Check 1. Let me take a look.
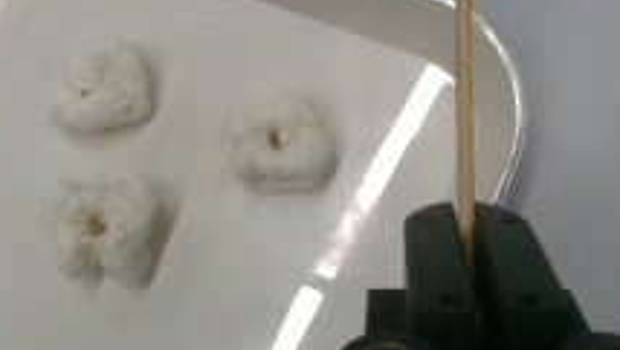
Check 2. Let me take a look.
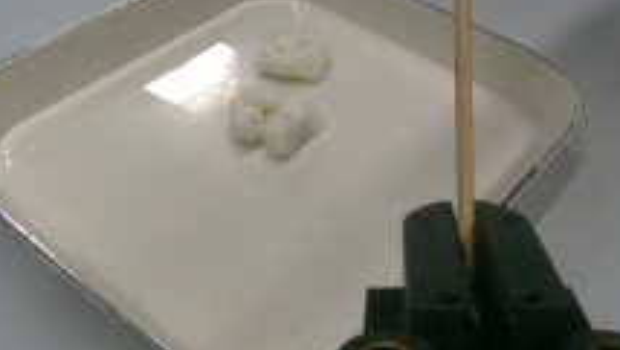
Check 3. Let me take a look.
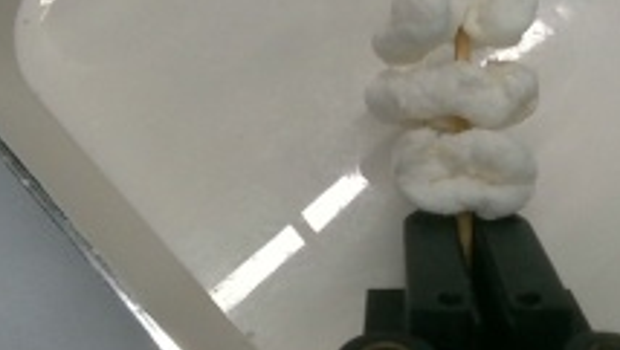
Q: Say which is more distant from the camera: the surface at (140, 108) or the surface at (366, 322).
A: surface at (140, 108)
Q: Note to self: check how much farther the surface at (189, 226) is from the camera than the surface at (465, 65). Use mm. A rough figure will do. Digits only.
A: 30
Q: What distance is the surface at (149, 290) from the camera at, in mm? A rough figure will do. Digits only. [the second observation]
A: 168
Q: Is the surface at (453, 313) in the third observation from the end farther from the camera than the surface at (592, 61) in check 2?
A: nope
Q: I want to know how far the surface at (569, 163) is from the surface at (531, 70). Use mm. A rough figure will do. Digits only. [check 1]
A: 24
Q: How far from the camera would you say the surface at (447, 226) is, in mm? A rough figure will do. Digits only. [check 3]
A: 92
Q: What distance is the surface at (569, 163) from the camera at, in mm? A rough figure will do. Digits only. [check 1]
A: 136
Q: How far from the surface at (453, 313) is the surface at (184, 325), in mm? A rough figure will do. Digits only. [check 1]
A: 86
